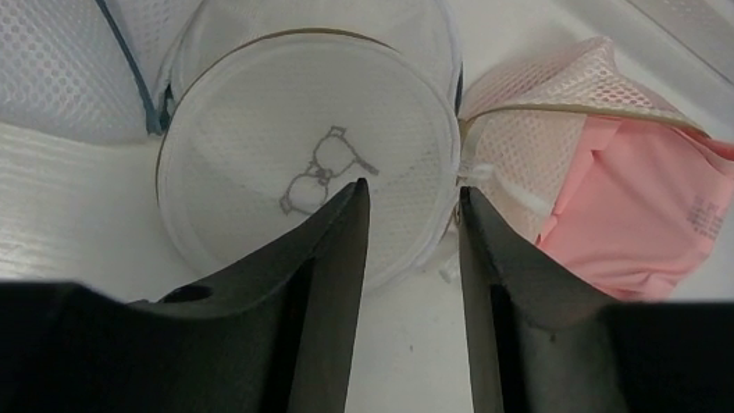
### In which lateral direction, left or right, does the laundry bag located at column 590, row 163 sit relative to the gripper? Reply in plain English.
Horizontally, the laundry bag located at column 590, row 163 is offset from the gripper to the right.

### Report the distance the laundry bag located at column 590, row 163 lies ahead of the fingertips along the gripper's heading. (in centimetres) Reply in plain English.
Measured along the approach axis, the fingertips are short of the laundry bag located at column 590, row 163 by 13.2 centimetres.

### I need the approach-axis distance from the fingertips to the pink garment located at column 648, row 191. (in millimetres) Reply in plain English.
For the fingertips to be even with the pink garment located at column 648, row 191, the arm must advance 108 millimetres.

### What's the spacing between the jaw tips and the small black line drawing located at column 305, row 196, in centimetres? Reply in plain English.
The small black line drawing located at column 305, row 196 lies roughly 16.8 centimetres from the fingertips.

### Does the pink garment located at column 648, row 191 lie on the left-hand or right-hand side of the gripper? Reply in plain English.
To reach the pink garment located at column 648, row 191, the hand has to go right.

